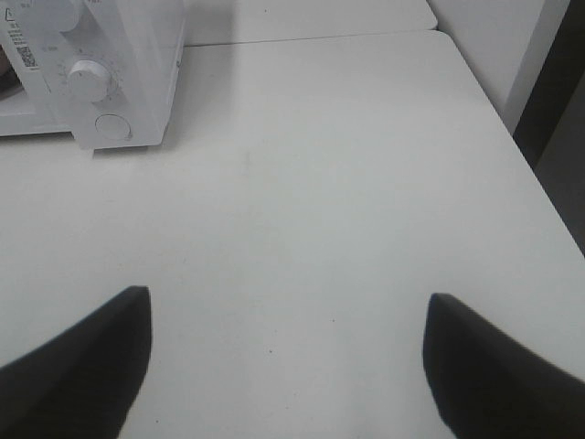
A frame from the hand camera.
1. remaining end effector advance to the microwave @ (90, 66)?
about 13.9 inches
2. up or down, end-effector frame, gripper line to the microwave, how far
up 1.5 inches
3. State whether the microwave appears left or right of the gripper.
left
